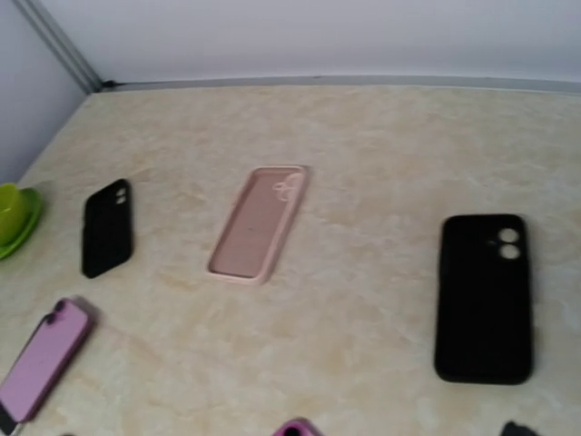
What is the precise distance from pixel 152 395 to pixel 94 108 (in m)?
0.63

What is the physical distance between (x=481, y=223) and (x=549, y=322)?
0.11 metres

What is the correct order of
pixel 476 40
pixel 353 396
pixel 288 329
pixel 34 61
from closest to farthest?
pixel 353 396, pixel 288 329, pixel 476 40, pixel 34 61

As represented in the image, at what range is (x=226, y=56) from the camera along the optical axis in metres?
0.71

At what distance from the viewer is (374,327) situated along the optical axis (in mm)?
387

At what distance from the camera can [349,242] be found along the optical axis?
0.45 metres

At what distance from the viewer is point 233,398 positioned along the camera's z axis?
393 millimetres

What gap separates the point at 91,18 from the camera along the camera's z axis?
0.77 m

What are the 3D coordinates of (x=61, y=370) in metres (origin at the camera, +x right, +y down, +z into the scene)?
(-0.255, 0.172, 0.481)

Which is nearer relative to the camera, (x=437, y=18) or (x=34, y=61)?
(x=437, y=18)

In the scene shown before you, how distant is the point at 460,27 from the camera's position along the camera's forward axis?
50.0cm

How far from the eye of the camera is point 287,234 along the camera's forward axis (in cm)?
48.4

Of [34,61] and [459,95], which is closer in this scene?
[459,95]

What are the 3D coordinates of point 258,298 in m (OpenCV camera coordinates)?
(-0.027, 0.078, 0.449)

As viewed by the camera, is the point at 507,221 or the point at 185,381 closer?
the point at 507,221

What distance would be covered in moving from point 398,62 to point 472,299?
0.35 metres

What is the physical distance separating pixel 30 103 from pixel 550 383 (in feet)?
3.16

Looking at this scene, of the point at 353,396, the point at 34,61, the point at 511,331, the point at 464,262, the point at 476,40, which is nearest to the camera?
the point at 511,331

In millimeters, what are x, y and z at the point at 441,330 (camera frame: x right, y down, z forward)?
(126, 90, 359)

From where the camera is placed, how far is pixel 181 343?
0.45 m

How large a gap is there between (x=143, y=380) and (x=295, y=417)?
0.17 m

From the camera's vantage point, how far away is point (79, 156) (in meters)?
0.76

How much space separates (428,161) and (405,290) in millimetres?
152
